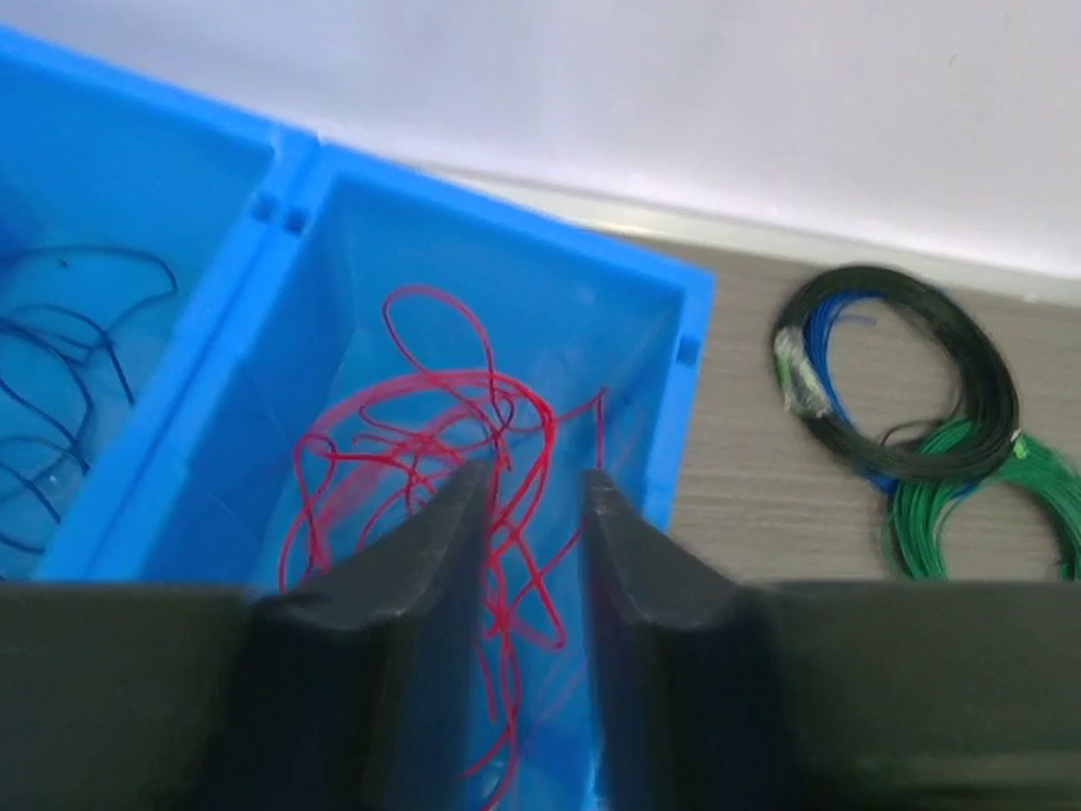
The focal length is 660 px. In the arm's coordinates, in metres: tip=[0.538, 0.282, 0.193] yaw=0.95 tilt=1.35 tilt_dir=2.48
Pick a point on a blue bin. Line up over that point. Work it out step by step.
Blue bin: pixel (137, 181)
Spot straight below the gripper: (472, 606)
Gap right in the picture ≈ -0.147 m
Gap up in the picture ≈ 0.142 m
Picture right, in the arm's axes = (cos(yaw), sin(yaw)) = (cos(0.95), sin(0.95)) = (0.582, 0.813)
Picture up, in the arm's axes = (-sin(yaw), cos(yaw)) = (-0.813, 0.582)
Move = gap right × picture right + gap up × picture up = -0.147 × (0.582, 0.813) + 0.142 × (-0.813, 0.582) = (-0.201, -0.037) m
Goal = tip + move = (0.538, 0.282) + (-0.201, -0.037) = (0.337, 0.245) m
Distance to move = √((-0.201)² + (-0.037)²) = 0.204 m
Lined up before the move (within 0.02 m)? 0.204 ≥ 0.02, so no
